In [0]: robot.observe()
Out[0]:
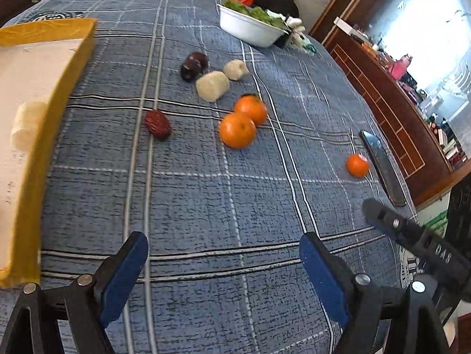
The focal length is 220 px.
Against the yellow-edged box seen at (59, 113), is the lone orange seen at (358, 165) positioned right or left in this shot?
right
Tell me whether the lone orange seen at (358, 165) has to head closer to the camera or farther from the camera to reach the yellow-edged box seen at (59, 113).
closer
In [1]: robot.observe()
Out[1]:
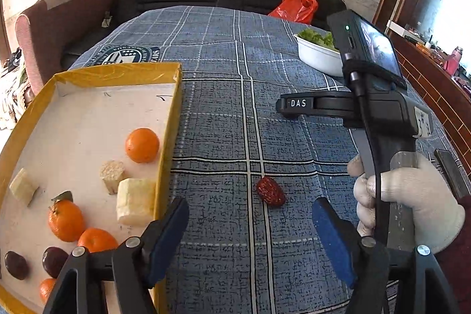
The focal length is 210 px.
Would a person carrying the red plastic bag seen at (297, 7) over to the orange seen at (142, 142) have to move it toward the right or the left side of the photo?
left
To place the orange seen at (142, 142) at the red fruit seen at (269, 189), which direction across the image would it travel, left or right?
right
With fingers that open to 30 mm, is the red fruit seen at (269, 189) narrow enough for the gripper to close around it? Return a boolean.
true
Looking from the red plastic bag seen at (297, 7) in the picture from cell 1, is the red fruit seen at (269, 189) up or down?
down
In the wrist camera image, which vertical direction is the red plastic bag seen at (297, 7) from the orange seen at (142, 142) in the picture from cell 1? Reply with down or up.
up
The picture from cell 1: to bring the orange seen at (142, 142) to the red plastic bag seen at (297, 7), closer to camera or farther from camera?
farther
